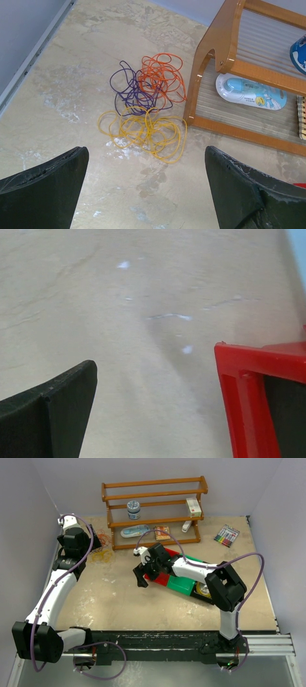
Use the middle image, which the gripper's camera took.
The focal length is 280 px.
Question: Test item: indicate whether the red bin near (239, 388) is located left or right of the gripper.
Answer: right

